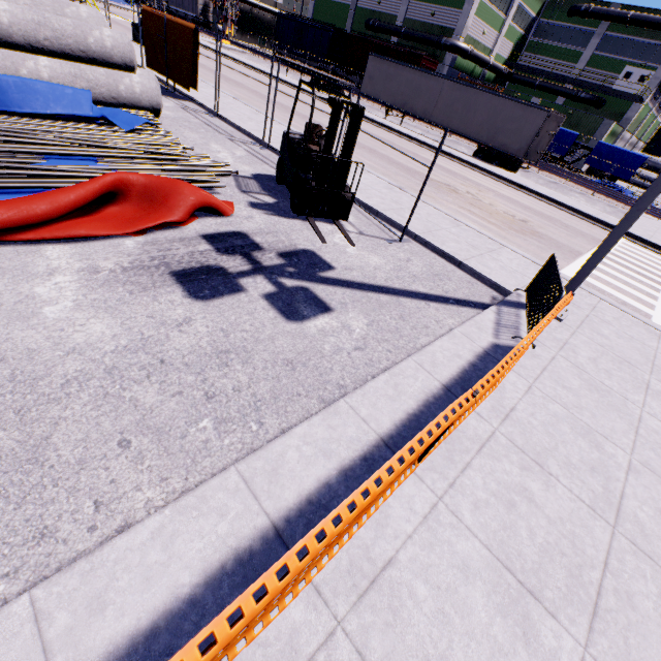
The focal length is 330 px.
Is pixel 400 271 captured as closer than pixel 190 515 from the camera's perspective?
No

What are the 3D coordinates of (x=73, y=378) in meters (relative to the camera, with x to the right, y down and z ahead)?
(-2.31, 0.43, 2.98)

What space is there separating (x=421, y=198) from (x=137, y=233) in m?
8.18

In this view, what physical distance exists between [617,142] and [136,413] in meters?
57.4

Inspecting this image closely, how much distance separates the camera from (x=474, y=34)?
3591 centimetres

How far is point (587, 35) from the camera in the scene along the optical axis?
1544 inches

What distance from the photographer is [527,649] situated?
2.21 metres

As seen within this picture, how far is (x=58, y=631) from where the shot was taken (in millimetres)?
1734

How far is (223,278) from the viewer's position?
471cm

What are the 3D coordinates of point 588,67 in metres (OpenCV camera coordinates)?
(31.07, -31.69, 39.84)

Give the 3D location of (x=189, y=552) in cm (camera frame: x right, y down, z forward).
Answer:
(-91, 143, 213)

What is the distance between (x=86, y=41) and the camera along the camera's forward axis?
27.1 ft

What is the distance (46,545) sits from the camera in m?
2.08

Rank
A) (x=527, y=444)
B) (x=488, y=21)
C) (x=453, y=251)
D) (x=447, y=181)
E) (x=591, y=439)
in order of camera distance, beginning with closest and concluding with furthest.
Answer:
1. (x=527, y=444)
2. (x=591, y=439)
3. (x=453, y=251)
4. (x=447, y=181)
5. (x=488, y=21)

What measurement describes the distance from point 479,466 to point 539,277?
4.41 metres

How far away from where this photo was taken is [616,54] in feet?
125

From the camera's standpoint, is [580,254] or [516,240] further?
[580,254]

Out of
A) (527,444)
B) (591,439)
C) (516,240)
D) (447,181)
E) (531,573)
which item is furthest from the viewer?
(447,181)

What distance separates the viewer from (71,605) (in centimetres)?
182

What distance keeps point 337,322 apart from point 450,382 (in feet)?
5.47

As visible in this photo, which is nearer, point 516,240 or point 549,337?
point 549,337

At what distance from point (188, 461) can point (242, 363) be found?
1.18m

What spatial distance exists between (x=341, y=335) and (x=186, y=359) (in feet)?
6.35
